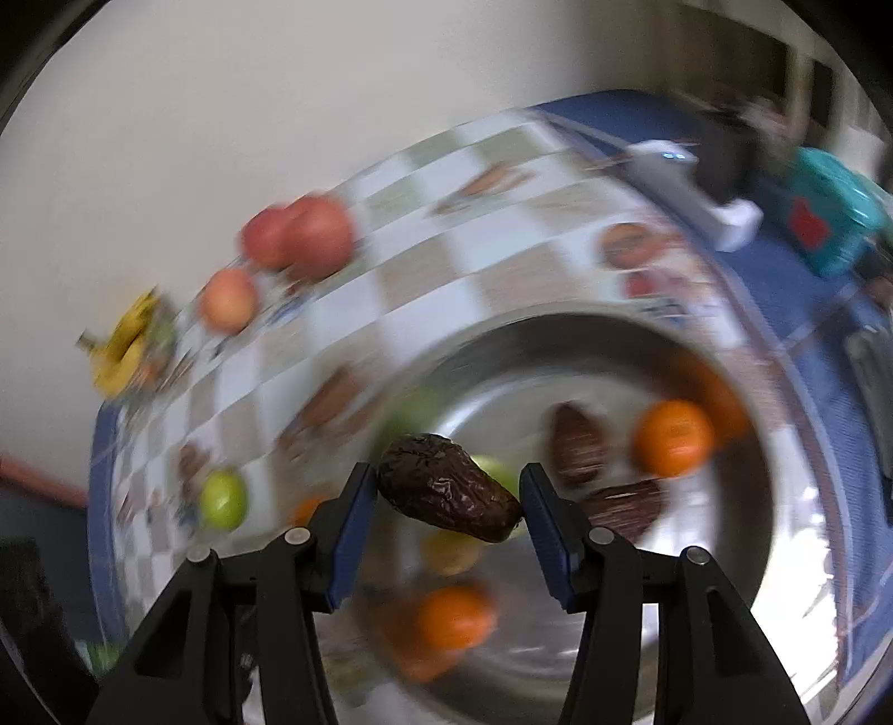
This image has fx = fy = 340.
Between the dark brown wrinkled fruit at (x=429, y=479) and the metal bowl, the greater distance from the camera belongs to the metal bowl.
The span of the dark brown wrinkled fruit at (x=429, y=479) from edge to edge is 2.7 centimeters.
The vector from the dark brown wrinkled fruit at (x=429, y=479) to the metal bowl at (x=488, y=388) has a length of 9.6 centimeters.
